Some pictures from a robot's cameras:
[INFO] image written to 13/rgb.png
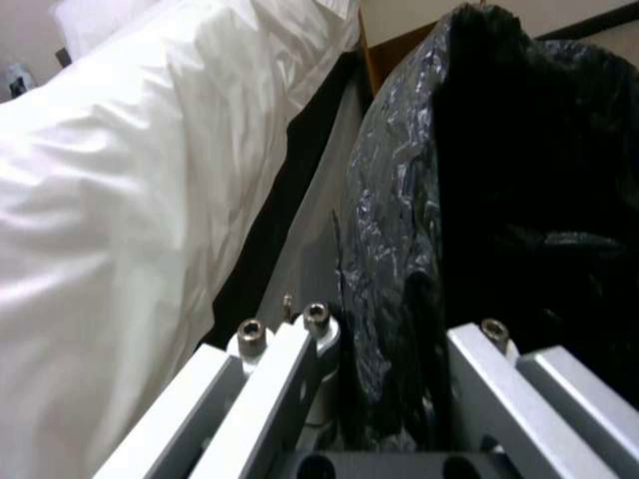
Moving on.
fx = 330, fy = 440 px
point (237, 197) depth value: 18.4 inches.
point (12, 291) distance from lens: 9.3 inches.
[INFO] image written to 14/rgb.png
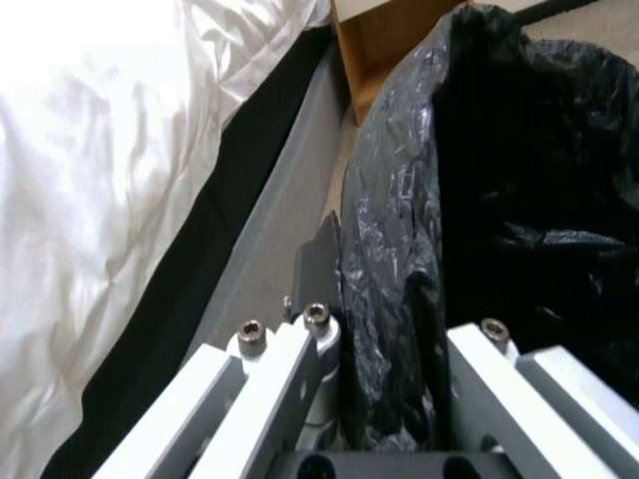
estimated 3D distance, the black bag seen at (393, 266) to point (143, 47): 16.4 inches.
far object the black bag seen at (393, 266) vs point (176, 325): Point (176, 325).
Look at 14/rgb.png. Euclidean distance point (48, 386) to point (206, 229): 11.8 inches.
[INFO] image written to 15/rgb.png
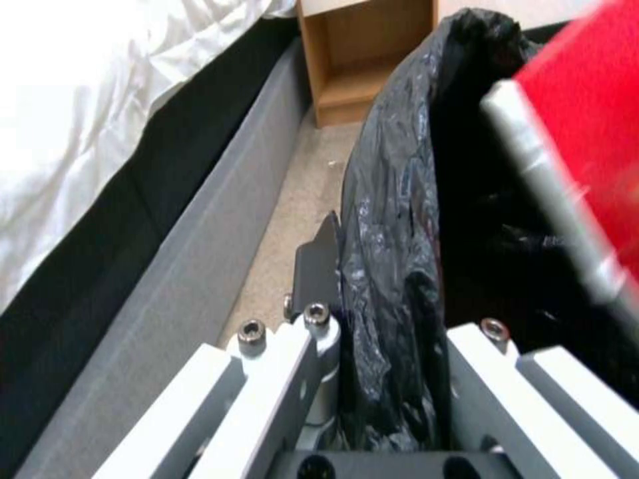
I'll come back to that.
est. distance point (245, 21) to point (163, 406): 29.6 inches.
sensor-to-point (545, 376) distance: 2.9 inches.
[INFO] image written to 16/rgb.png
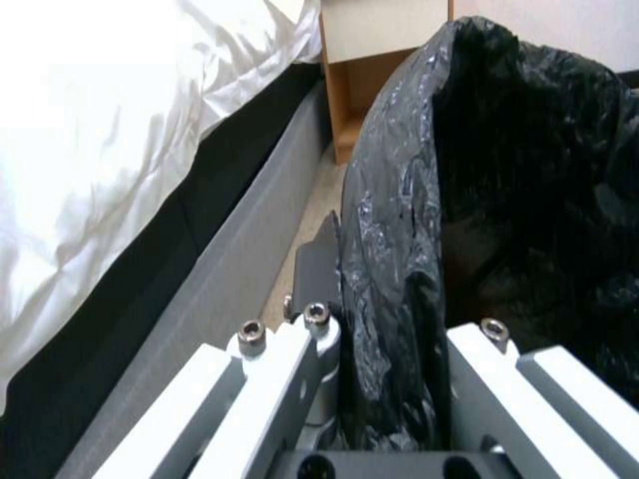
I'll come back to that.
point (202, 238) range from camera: 23.9 inches.
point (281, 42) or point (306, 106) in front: Point (281, 42).
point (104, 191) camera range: 13.7 inches.
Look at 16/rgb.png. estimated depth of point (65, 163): 12.3 inches.
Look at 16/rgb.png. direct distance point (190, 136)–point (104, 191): 6.7 inches.
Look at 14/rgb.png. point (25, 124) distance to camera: 10.8 inches.
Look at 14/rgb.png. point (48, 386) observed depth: 10.5 inches.
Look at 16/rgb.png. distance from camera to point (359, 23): 39.2 inches.
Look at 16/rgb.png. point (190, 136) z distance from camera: 19.4 inches.
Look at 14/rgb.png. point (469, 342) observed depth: 3.2 inches.
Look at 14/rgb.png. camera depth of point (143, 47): 15.3 inches.
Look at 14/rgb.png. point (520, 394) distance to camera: 2.6 inches.
